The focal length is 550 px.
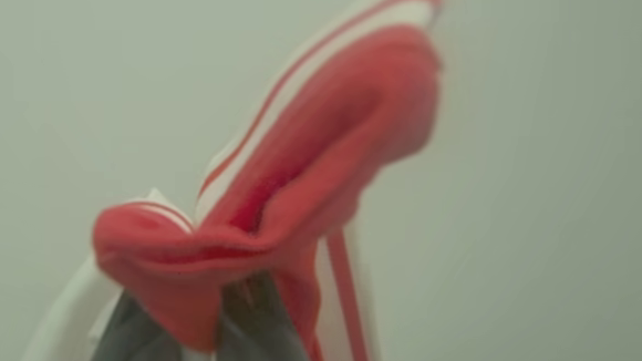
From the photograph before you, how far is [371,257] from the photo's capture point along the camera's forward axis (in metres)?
0.763

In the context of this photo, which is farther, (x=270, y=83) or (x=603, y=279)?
(x=603, y=279)

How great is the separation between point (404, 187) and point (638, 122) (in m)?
0.339

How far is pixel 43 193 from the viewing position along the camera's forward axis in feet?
2.047

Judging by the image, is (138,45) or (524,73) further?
(524,73)

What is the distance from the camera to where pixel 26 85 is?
1.918 ft

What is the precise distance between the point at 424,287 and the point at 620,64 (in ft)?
1.283

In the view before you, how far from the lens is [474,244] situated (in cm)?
81.4

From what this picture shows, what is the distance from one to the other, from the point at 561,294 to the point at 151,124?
0.629 m

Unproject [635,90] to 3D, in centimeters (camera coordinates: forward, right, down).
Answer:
(82.5, 41.1, -12.2)

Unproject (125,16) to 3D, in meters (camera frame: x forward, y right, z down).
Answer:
(0.602, -0.227, -0.193)

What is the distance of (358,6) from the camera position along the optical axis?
0.672 meters

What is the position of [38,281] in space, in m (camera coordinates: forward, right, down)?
(0.650, -0.360, 0.135)

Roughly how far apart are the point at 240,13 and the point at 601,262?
63.2cm

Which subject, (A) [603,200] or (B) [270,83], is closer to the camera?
(B) [270,83]

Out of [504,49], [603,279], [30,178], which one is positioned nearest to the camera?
[30,178]

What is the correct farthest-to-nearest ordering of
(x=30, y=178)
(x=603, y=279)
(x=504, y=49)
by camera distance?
(x=603, y=279), (x=504, y=49), (x=30, y=178)

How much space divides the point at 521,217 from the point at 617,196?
0.150 metres

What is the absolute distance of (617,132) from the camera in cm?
83.7

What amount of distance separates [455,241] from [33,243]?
0.560 m

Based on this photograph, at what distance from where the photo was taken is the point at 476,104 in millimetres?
757

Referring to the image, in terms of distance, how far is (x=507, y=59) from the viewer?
2.478ft

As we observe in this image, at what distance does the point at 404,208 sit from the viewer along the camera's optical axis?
76.8 cm
